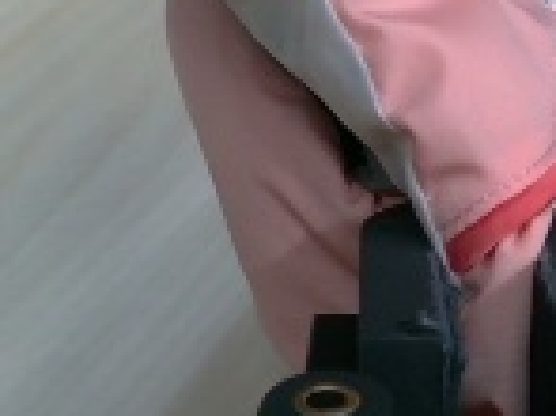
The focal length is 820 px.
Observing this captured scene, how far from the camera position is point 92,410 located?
22.3 centimetres

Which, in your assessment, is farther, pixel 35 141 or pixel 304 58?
pixel 35 141

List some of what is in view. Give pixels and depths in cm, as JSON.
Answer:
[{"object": "pink glove", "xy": [486, 13], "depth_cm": 9.5}]

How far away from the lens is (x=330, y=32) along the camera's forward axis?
0.290ft

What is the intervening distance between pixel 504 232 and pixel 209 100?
48mm

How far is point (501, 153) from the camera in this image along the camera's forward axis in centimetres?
8.9

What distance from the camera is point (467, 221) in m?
0.09

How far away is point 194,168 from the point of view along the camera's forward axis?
26.4 centimetres

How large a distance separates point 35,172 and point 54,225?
1.9 centimetres

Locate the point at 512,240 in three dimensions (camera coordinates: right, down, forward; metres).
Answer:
(0.026, 0.004, 0.090)

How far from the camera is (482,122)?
0.293 ft

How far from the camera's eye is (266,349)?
0.24 metres

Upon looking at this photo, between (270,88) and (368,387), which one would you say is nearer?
(368,387)

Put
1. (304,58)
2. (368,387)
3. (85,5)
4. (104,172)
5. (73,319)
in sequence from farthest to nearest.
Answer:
(85,5) → (104,172) → (73,319) → (304,58) → (368,387)

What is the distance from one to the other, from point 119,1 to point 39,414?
14.5 centimetres

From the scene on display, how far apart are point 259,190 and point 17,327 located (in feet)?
0.46

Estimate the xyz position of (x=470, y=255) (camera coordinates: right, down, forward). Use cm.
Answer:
(2.2, 0.5, 9.0)

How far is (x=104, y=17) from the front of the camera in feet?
0.95
